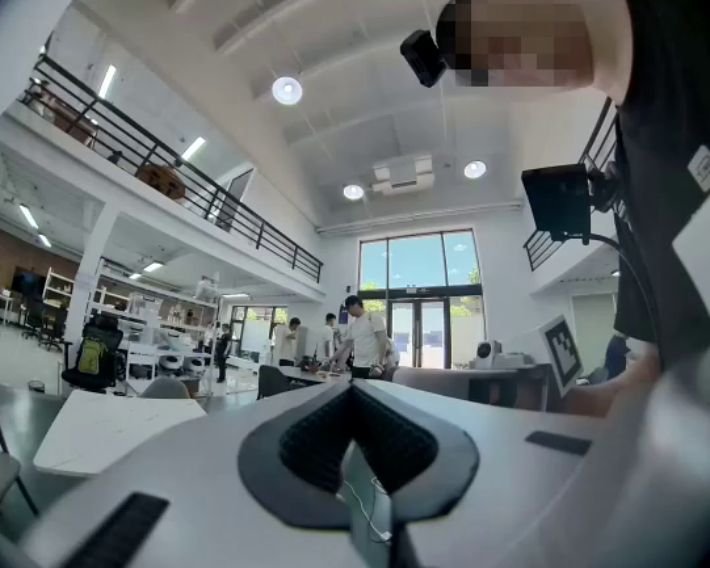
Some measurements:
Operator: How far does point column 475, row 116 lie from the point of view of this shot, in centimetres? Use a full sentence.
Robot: From the viewpoint of this photo, point column 475, row 116 is 322.7 centimetres away.
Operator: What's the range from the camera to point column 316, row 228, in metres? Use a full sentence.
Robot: Point column 316, row 228 sits 6.164 metres from the camera.
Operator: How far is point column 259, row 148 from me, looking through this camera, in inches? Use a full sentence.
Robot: Measured from the camera, point column 259, row 148 is 148.8 inches away.
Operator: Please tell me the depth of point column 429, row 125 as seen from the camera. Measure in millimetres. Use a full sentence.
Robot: The estimated depth of point column 429, row 125 from the camera is 3665 millimetres.
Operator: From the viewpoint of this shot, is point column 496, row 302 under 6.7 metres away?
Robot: yes
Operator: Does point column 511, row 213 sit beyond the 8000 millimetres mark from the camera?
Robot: no
